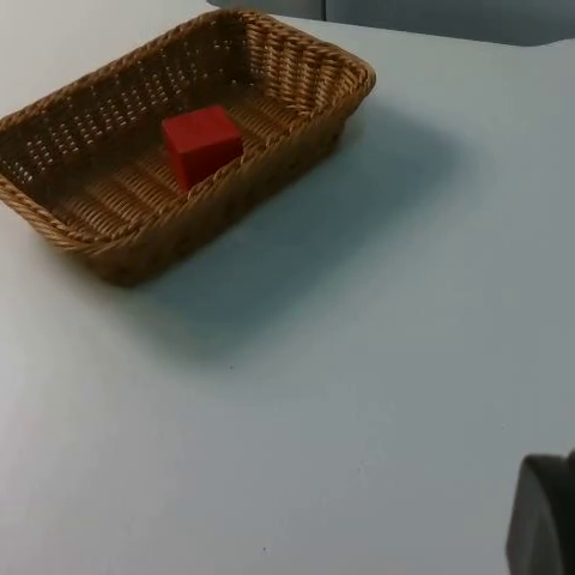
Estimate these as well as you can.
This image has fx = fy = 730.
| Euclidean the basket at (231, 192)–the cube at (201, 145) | 4.9 cm |
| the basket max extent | 28.7 cm |
